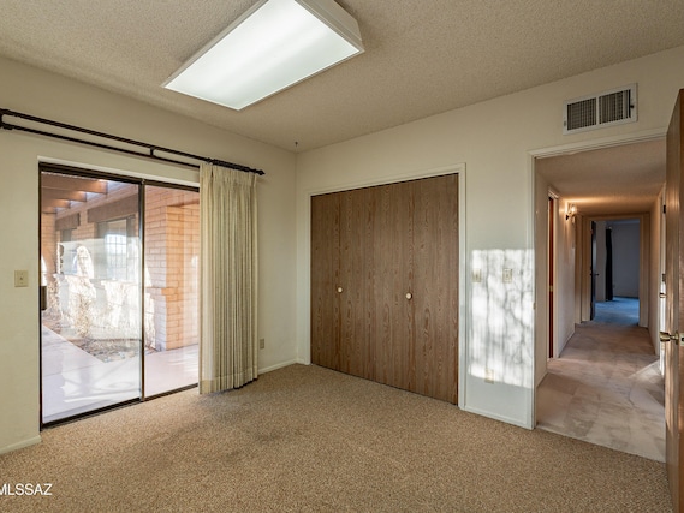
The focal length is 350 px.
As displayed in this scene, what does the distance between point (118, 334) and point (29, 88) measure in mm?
2020

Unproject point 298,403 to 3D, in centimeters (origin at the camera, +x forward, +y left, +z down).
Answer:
(319, 40, 134)

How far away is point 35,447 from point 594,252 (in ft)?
35.6

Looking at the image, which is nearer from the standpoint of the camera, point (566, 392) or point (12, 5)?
point (12, 5)

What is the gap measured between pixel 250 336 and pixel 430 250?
2.09 metres

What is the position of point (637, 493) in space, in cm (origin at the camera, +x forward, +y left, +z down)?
(204, -168, 135)

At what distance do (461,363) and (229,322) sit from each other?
226 cm

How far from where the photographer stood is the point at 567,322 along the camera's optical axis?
19.3 ft

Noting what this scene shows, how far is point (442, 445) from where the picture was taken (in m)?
2.51

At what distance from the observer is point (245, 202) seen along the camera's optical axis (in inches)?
146

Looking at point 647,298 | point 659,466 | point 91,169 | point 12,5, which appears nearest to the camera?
point 12,5

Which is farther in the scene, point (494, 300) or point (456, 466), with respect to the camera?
point (494, 300)

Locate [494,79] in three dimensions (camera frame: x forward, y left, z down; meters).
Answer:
(2.68, -1.15, -1.34)

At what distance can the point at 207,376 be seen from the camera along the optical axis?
3.36 metres

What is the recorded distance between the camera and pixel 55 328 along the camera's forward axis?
8.79 feet

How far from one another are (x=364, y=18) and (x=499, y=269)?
2.11 meters

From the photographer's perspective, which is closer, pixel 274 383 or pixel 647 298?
pixel 274 383

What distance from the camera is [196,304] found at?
3563mm

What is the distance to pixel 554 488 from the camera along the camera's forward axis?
2.06 metres

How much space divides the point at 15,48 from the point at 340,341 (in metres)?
3.68

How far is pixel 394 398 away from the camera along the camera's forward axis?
3332mm

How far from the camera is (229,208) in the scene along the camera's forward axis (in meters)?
3.54

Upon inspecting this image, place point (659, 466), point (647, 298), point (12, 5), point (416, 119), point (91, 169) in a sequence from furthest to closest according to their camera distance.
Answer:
point (647, 298), point (416, 119), point (91, 169), point (659, 466), point (12, 5)
